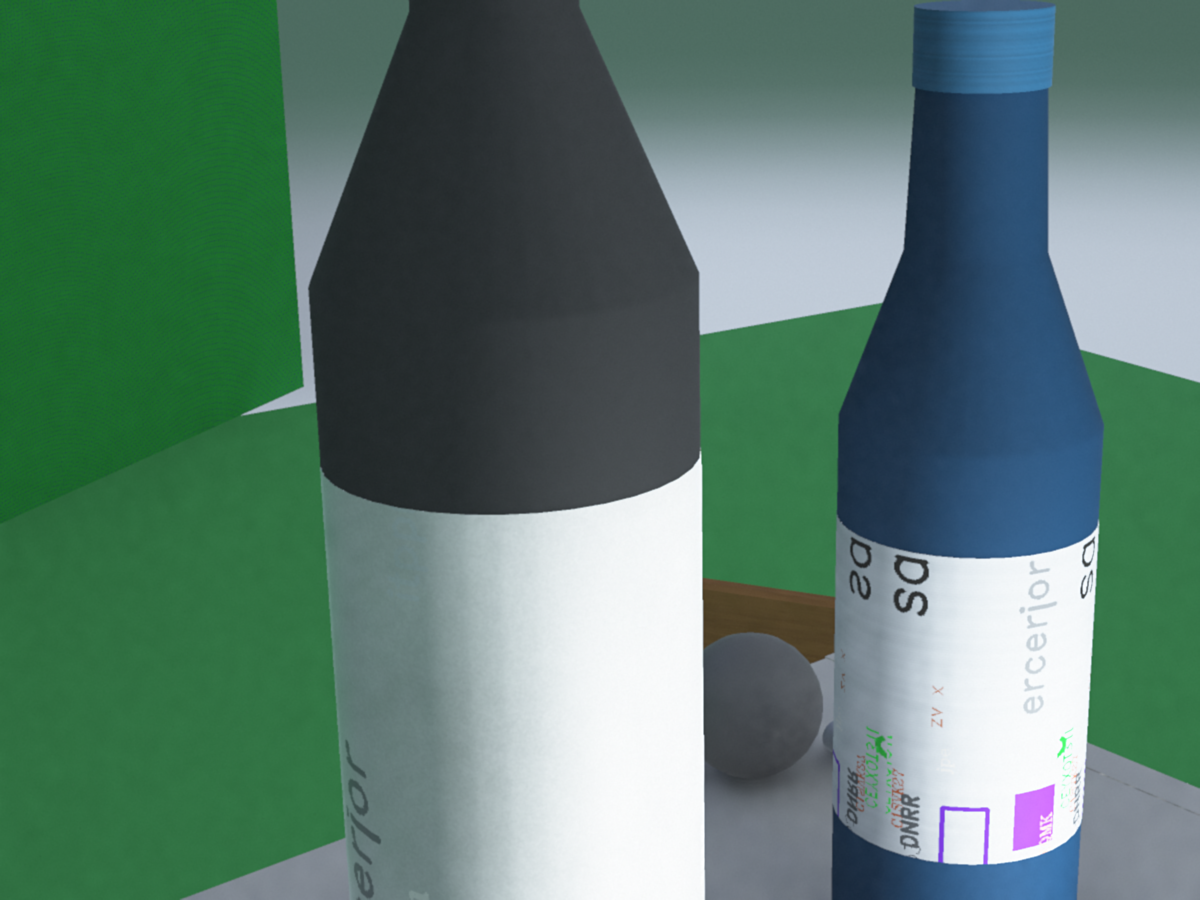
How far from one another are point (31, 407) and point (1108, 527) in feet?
8.65

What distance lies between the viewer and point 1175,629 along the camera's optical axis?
13.027 ft

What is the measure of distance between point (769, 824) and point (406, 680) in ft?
0.69

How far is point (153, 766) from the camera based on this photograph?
3.48 m

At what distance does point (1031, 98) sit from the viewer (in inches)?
16.26

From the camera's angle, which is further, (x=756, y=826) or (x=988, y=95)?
(x=756, y=826)

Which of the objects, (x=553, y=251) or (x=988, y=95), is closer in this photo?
(x=553, y=251)

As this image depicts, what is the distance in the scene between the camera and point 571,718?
14.46 inches

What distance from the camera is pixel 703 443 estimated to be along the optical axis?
5.27 m

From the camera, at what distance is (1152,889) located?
1.677 ft

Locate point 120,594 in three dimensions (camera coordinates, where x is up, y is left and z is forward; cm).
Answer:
(-32.0, 106.0, 429.2)

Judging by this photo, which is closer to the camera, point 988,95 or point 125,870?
point 988,95

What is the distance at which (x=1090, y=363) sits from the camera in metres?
5.97

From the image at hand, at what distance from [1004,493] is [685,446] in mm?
86

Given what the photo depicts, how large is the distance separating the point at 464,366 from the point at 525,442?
18 mm

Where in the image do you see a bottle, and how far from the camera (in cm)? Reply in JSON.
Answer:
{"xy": [967, 504], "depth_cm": 42.1}

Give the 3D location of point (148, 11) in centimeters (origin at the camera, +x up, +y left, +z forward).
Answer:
(114.4, 117.8, 506.5)

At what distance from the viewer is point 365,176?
0.36 meters
